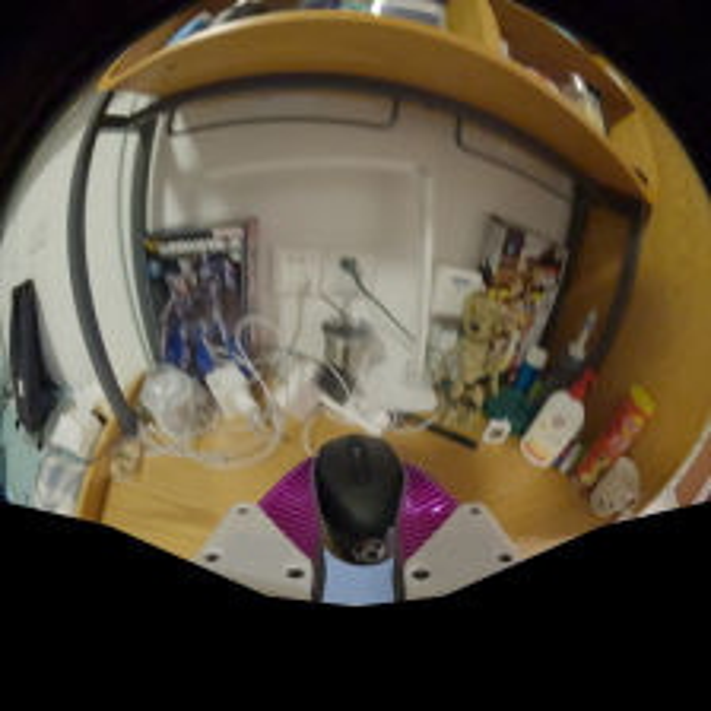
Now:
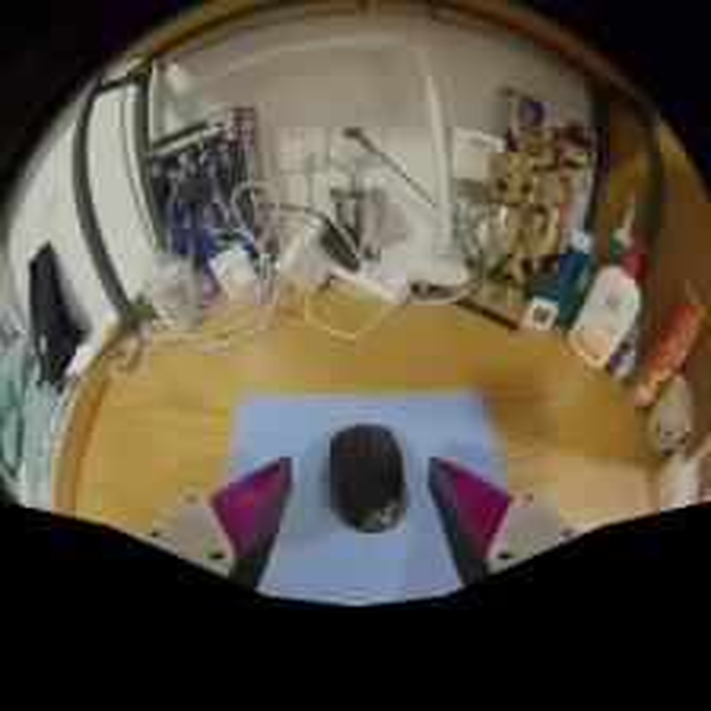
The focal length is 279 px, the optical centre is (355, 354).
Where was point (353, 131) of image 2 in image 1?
[348, 263]
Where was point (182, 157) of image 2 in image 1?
[183, 262]
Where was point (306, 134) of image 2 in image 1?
[304, 260]
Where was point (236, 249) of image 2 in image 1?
[232, 368]
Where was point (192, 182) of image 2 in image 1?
[192, 294]
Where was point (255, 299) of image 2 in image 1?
[254, 424]
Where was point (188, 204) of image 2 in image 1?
[186, 315]
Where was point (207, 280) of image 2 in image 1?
[202, 392]
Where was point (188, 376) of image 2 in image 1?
[201, 493]
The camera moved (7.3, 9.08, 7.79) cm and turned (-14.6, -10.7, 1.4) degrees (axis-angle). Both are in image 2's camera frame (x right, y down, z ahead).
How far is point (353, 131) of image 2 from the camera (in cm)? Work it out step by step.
In image 1: (348, 263)
Lens distortion: too large to triangulate
Depth by eye: about 35.7 cm
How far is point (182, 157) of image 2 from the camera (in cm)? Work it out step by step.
In image 1: (183, 262)
Lens distortion: too large to triangulate
Depth by eye: about 30.0 cm
